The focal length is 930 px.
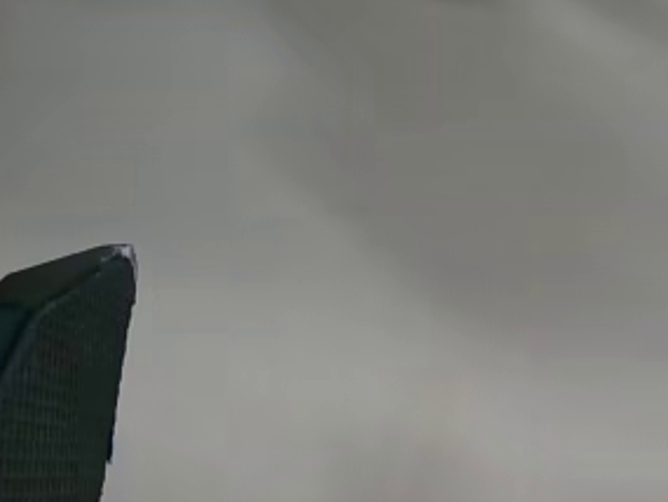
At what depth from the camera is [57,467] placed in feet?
0.256

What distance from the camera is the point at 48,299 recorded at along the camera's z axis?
8.0 cm

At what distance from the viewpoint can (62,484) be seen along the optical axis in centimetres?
7.9

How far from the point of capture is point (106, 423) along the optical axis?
9.3 centimetres

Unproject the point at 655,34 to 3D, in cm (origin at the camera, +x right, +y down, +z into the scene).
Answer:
(8.2, -5.6, 23.1)

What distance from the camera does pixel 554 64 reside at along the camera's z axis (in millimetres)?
228

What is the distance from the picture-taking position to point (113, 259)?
98 mm

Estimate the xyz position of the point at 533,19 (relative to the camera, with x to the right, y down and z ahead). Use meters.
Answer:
(0.052, -0.060, 0.236)

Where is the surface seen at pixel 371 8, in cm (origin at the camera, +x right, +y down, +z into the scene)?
(1.0, -6.4, 24.1)

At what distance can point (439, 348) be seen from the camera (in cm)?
18.8

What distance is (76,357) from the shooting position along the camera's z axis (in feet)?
0.276

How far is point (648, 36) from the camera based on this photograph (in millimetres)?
231
